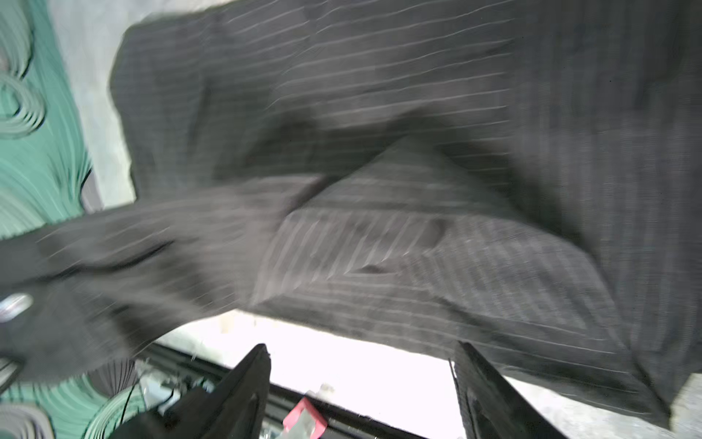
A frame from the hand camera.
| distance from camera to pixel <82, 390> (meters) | 0.51 |
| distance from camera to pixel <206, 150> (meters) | 0.34 |
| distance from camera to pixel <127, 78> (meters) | 0.38 |
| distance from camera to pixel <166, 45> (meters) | 0.33 |
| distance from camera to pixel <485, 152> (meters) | 0.20 |
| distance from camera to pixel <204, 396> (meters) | 0.42 |
